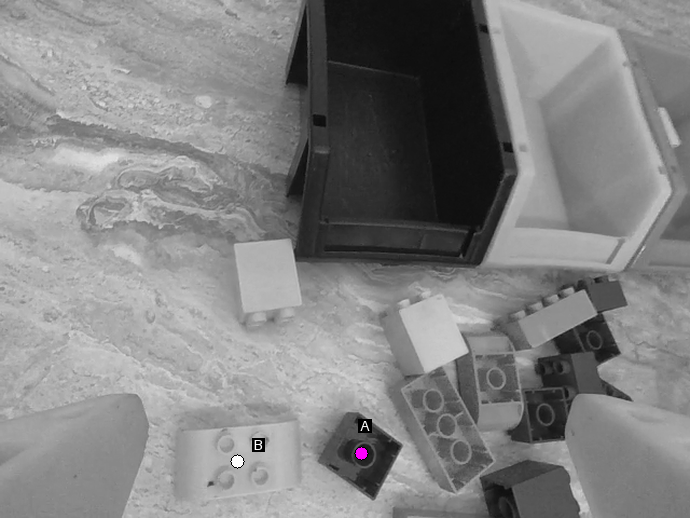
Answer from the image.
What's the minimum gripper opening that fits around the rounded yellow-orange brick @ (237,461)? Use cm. Looks like 3.2 cm.
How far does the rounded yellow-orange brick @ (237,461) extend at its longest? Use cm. It measures roughly 6.0 cm.
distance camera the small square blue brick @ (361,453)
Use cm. It's about 22.8 cm away.
